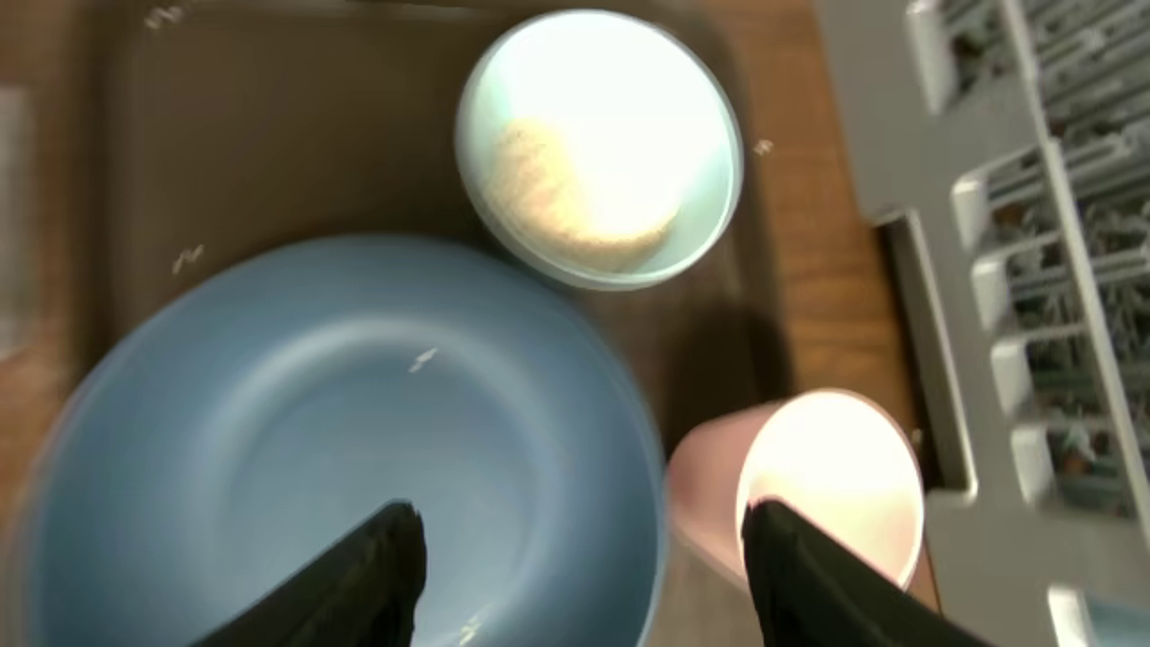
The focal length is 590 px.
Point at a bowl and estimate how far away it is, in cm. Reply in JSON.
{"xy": [588, 72], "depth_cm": 26.4}
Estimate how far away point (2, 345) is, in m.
0.210
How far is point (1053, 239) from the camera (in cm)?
24.0
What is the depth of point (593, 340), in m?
0.219
